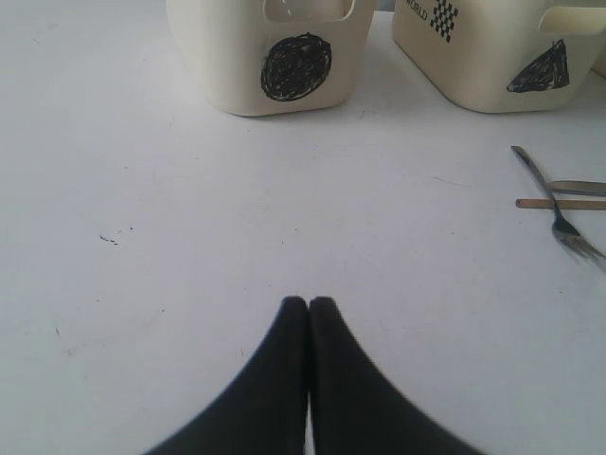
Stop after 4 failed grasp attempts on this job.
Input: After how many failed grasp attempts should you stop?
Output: I should stop after 4 failed grasp attempts.
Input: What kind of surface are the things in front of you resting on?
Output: They are resting on a smooth, pale white or grey tabletop.
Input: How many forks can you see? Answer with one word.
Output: One
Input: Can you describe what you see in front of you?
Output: I'm looking across a mostly empty pale tabletop with cream-coloured bins along the far side, marked with dark shapes. A fork and a couple of thin utensil-like pieces lie at the right edge. The dark tips of my gripper show at the bottom centre.
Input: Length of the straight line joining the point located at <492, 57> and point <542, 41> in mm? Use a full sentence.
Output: A straight line from the point located at <492, 57> to point <542, 41> would be 44 mm long.
